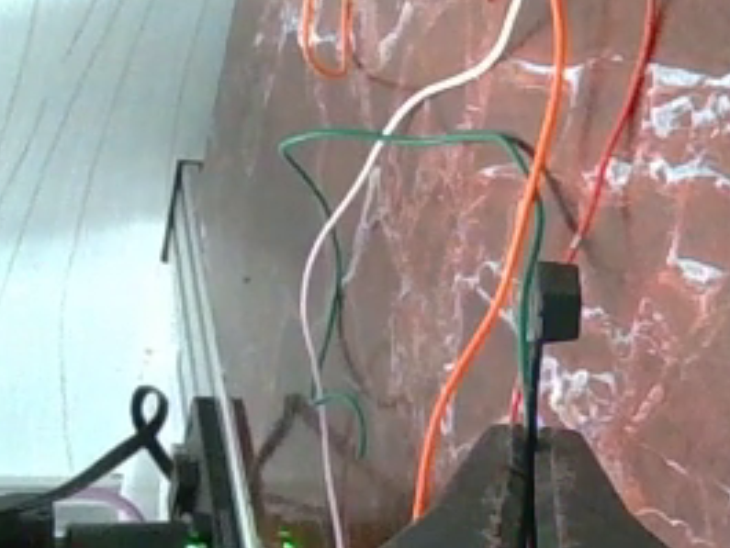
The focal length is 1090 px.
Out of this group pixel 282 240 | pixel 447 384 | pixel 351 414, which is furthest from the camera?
pixel 282 240

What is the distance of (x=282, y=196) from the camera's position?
1.493ft

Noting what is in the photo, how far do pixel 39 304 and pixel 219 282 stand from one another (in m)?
0.237

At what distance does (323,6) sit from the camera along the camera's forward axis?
42.0cm

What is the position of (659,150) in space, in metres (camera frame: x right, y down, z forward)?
(0.052, -0.022, 0.187)

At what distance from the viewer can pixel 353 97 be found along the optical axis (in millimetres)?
370

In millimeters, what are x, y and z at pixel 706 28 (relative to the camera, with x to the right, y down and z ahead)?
(57, -41, 176)

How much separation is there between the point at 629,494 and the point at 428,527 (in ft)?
0.308

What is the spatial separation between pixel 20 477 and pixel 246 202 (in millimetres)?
425

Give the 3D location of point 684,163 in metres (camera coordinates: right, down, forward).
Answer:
(0.054, -0.019, 0.179)

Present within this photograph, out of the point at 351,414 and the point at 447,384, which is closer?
the point at 447,384

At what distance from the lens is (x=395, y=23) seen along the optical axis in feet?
1.097

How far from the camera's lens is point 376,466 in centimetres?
31.5

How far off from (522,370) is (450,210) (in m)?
0.077

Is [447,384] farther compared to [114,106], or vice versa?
[114,106]

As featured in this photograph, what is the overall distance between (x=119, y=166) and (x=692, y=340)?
1.912 feet

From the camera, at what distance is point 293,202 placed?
43.9 cm

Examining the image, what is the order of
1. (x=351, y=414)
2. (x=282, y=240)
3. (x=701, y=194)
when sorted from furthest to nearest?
(x=282, y=240), (x=351, y=414), (x=701, y=194)

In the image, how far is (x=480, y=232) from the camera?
0.258 metres

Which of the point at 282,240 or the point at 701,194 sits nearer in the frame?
the point at 701,194

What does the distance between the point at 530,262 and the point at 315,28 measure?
223 mm

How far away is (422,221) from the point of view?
11.64 inches

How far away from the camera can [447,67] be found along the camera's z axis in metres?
0.290
